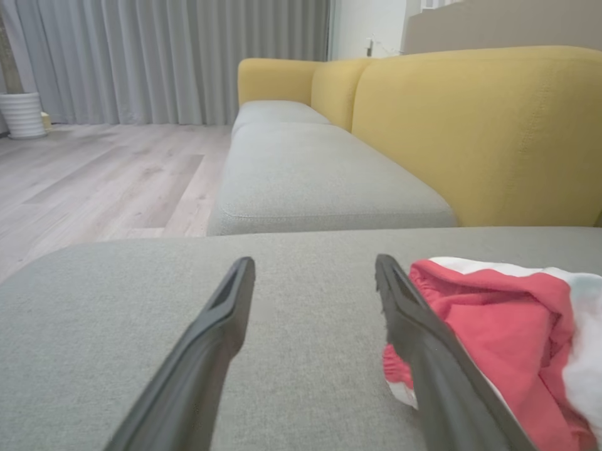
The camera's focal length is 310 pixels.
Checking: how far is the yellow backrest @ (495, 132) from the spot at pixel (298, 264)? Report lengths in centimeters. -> 54.7 centimeters
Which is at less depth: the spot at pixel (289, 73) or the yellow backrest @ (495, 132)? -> the yellow backrest @ (495, 132)
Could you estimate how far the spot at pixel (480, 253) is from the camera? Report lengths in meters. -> 0.409 meters
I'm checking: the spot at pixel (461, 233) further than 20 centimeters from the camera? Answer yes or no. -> yes
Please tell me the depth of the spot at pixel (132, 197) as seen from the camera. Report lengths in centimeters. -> 156.6 centimeters
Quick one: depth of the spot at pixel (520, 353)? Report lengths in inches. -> 7.3 inches
